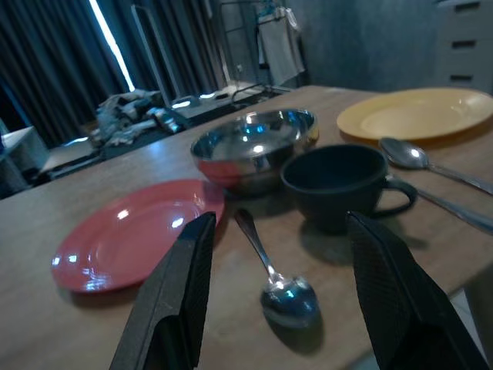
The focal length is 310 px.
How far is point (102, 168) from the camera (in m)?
0.689
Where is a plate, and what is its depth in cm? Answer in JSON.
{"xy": [110, 253], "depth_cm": 36.4}
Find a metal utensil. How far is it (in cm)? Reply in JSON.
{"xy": [474, 219], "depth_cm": 27.4}
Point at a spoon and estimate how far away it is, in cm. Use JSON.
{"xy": [288, 300], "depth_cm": 22.1}
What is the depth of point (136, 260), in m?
0.339
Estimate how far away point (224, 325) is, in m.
0.244
